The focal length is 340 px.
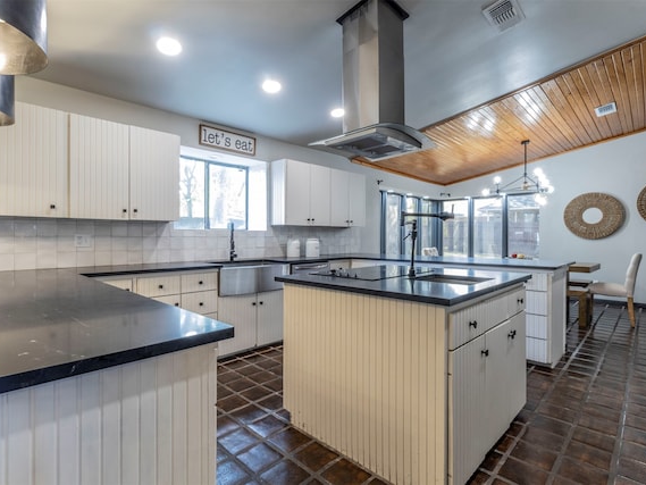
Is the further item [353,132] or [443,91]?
[443,91]

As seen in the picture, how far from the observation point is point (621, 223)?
19.5 ft

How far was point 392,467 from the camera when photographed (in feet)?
5.50

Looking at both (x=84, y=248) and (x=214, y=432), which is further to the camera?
(x=84, y=248)

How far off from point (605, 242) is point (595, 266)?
73.4 inches

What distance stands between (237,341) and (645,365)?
3.81m

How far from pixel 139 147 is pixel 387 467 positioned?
3072 mm

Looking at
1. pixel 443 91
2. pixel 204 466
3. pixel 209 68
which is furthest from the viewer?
pixel 443 91

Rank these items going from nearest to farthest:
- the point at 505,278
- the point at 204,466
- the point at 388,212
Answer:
1. the point at 204,466
2. the point at 505,278
3. the point at 388,212

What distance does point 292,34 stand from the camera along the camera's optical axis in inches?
91.8

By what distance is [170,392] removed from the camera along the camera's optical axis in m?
0.91

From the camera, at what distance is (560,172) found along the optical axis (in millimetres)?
6559

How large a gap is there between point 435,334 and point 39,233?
307 centimetres

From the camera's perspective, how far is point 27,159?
7.96ft

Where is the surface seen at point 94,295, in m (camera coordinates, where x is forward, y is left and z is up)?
(1.45, 0.98, -0.23)

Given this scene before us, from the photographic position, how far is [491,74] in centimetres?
323

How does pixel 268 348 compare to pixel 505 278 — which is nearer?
pixel 505 278

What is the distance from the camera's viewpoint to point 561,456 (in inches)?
75.0

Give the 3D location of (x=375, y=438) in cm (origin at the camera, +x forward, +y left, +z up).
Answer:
(174, -26, -100)

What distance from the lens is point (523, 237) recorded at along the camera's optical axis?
7190 mm

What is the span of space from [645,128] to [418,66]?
208 inches

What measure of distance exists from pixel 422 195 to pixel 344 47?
5.49 meters

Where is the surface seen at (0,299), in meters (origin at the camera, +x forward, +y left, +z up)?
(1.35, 1.30, -0.23)
